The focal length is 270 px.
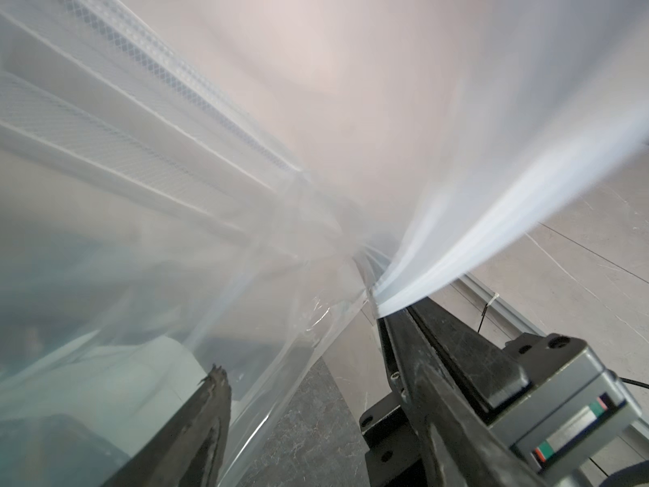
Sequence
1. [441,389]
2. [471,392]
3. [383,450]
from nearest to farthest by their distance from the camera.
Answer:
[441,389], [471,392], [383,450]

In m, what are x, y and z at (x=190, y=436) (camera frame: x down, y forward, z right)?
(0.048, 0.075, -0.036)

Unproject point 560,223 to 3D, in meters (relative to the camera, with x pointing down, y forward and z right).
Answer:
(-0.046, 0.657, 0.569)

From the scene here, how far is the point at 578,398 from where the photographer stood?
9.4 centimetres

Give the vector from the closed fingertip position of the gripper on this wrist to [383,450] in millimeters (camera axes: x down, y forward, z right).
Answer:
(45, 36, 28)

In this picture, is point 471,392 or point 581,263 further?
point 581,263

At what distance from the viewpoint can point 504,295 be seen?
0.681 m

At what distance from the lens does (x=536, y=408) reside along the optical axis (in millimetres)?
94

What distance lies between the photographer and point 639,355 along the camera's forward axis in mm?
529

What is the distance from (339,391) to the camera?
0.810 m

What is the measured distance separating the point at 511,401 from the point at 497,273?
0.718 meters

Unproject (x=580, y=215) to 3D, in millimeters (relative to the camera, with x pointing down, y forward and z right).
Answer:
(-62, 638, 598)

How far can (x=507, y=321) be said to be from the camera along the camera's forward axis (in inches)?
25.57

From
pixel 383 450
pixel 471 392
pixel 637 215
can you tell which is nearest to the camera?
pixel 471 392

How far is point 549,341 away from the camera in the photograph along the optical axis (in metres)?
0.112

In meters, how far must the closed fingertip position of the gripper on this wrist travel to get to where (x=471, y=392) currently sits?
0.052

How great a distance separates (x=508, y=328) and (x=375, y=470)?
669mm

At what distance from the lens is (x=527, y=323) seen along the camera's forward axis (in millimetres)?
627

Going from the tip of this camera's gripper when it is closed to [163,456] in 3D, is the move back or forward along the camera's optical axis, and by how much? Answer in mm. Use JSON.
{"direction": "back", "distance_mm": 30}

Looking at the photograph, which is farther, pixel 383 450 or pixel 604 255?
pixel 604 255

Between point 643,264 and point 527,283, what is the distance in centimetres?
19.8

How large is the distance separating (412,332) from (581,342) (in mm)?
59

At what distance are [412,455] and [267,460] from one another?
498 mm

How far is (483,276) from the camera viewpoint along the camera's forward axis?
0.722 m

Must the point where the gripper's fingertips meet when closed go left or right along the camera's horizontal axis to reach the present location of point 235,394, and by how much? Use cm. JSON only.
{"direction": "left", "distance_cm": 14.8}

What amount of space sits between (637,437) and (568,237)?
0.362m
